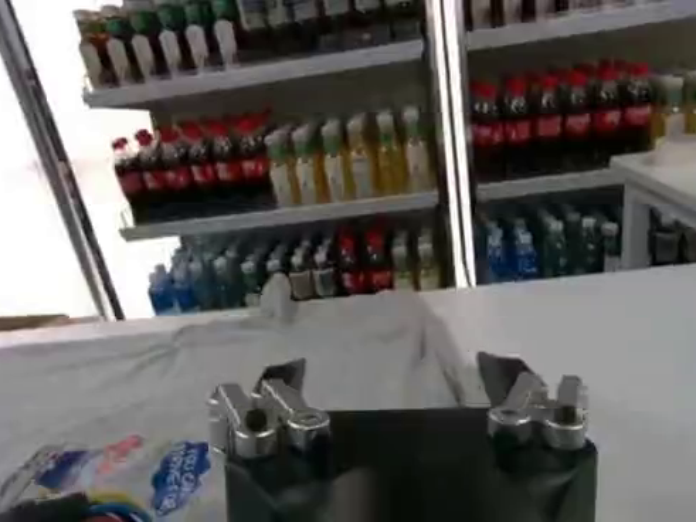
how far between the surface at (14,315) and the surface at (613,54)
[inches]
roughly 107.3 in
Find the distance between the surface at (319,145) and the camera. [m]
Roughly 1.261 m.
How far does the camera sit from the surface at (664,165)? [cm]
I'd estimate 82.0 cm.
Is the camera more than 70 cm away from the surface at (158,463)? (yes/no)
no
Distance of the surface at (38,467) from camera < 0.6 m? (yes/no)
yes
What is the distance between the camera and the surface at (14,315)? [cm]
I'd estimate 235.8 cm.
